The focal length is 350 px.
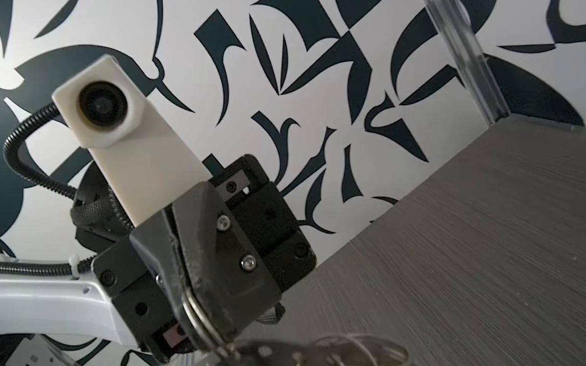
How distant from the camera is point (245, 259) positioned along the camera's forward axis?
15.5 cm

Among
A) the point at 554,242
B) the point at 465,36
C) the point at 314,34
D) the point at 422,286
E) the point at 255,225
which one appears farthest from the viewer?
the point at 465,36

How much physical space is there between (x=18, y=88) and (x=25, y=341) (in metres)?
0.414

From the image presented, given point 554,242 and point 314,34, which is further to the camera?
point 314,34

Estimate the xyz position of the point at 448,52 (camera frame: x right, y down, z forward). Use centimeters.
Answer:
(28.4, -23.0, 70.8)

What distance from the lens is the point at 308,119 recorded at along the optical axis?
0.681m

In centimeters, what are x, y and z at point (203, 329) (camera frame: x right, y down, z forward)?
(-2.5, 3.8, 9.4)

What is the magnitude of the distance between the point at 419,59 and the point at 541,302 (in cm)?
43.4

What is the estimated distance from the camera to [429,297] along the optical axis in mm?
515

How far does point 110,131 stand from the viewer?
147mm

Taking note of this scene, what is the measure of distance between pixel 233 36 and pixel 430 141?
17.45 inches

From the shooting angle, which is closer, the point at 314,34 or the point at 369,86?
the point at 314,34

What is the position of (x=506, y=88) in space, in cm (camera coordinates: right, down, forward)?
(37.7, -16.1, 70.1)

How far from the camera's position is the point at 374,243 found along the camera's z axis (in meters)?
0.657

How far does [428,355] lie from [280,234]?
367 millimetres

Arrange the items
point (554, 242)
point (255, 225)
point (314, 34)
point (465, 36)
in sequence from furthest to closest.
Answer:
point (465, 36), point (314, 34), point (554, 242), point (255, 225)

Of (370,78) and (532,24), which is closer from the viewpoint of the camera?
(532,24)

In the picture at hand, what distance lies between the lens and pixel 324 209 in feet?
2.466

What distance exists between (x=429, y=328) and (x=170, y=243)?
0.445 m

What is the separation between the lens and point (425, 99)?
2.385 feet

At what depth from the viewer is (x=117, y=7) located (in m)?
0.536

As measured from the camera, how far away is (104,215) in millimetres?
224

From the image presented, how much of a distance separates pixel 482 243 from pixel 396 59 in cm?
34.2
